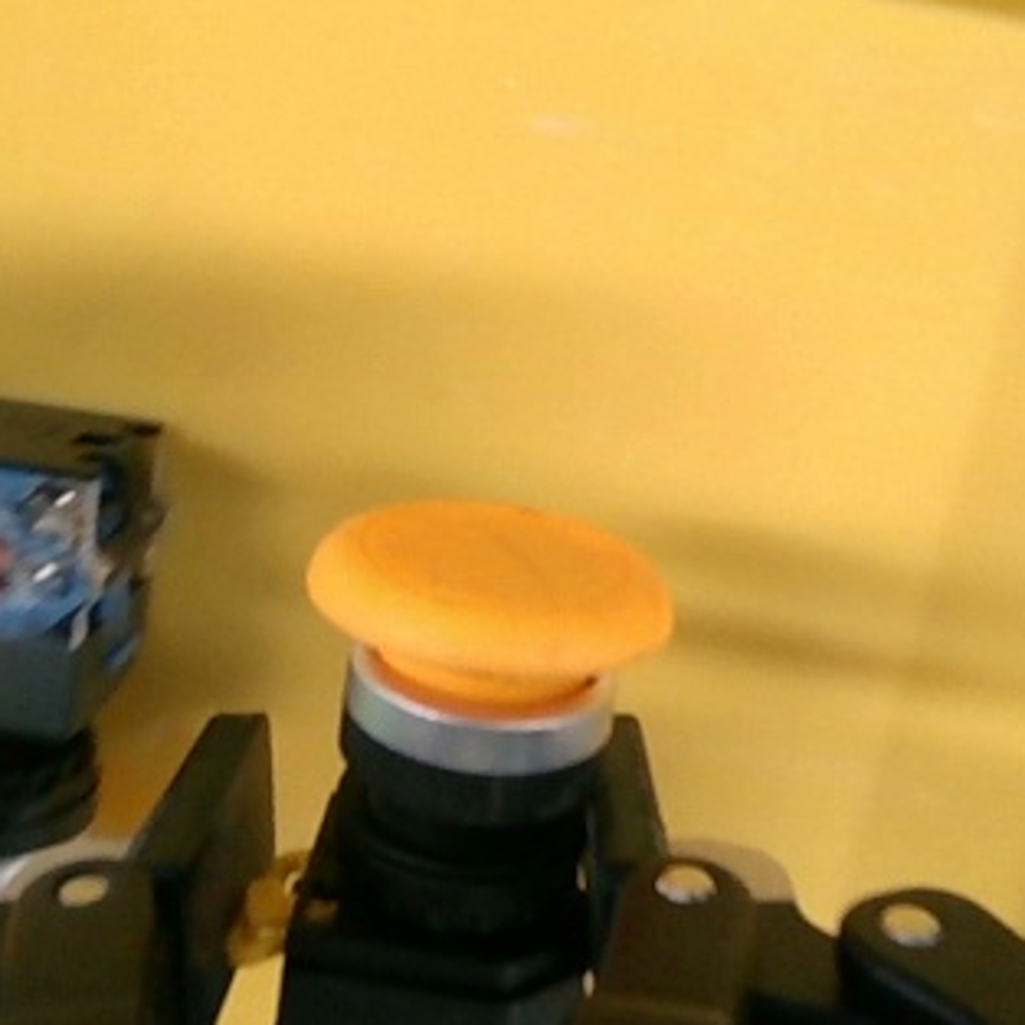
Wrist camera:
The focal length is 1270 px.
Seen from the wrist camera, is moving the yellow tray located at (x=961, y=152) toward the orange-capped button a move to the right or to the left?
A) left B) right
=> A
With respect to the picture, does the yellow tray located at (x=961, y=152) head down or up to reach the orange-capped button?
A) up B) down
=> B
